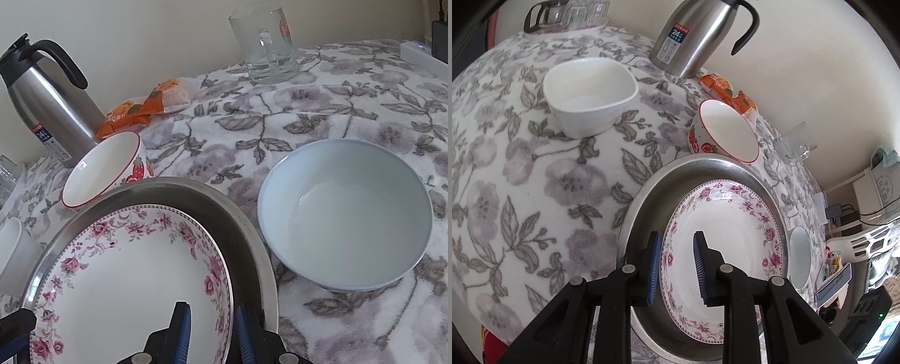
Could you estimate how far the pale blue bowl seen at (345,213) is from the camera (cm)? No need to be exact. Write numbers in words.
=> Eighteen centimetres.
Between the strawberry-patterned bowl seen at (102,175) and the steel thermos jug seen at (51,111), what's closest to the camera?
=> The strawberry-patterned bowl.
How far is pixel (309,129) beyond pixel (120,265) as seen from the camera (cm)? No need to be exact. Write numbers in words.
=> Seven centimetres.
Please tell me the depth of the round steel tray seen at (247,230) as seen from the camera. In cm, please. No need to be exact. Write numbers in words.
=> Fifteen centimetres.
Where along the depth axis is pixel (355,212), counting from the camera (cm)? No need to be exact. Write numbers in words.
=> Seventeen centimetres.
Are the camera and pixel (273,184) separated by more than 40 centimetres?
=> Nope.
